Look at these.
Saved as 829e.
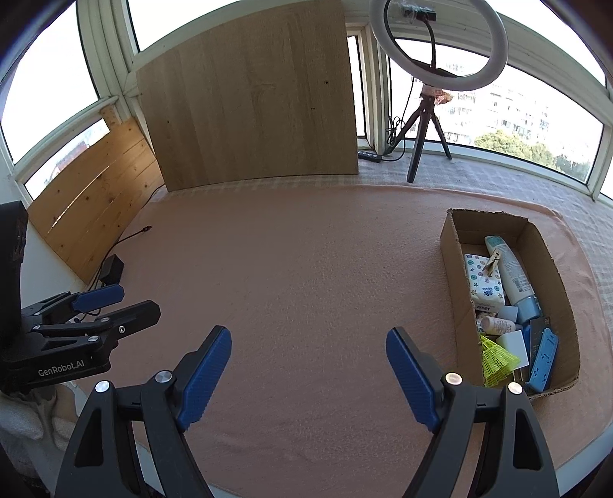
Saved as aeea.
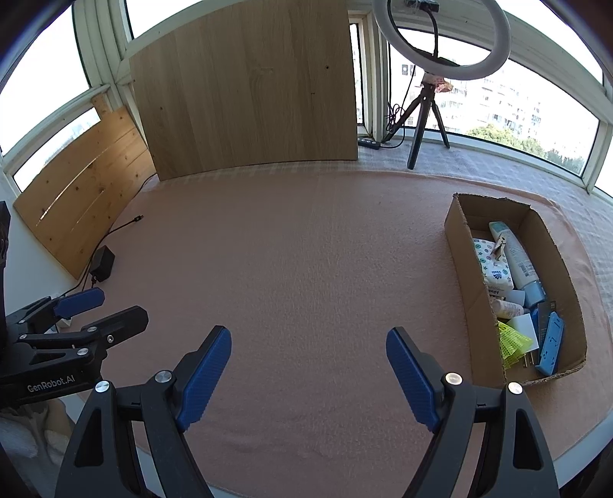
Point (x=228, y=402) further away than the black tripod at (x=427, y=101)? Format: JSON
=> {"estimate": false}
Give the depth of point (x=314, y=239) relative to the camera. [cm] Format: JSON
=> {"estimate_cm": 33.9}
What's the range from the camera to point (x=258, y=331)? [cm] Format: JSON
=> {"estimate_cm": 26.6}
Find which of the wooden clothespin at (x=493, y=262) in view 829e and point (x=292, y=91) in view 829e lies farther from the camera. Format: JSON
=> {"estimate": "point (x=292, y=91) in view 829e"}
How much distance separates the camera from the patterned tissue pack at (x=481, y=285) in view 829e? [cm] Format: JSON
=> {"estimate_cm": 22.6}
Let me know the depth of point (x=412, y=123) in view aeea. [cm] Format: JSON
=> {"estimate_cm": 50.2}
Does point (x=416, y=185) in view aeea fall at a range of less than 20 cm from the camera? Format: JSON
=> {"estimate": false}
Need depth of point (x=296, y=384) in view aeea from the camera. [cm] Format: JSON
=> {"estimate_cm": 22.4}
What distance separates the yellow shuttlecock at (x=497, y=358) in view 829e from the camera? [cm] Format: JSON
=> {"estimate_cm": 15.8}
